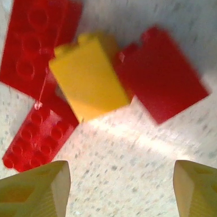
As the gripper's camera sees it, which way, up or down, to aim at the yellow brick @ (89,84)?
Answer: Up, as the camera sees it.
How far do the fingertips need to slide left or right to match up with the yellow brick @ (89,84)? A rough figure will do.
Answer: It comes to 16 mm left.
